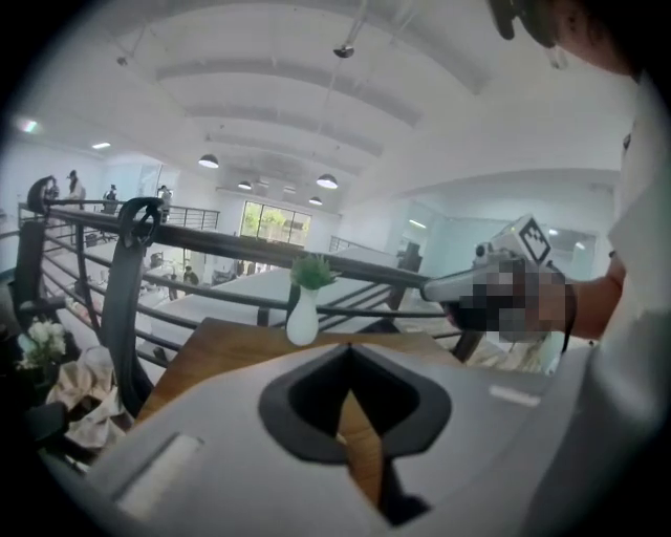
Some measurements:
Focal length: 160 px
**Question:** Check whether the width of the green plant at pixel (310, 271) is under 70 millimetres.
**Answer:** Nope

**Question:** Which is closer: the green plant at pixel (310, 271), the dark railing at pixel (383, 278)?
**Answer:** The green plant

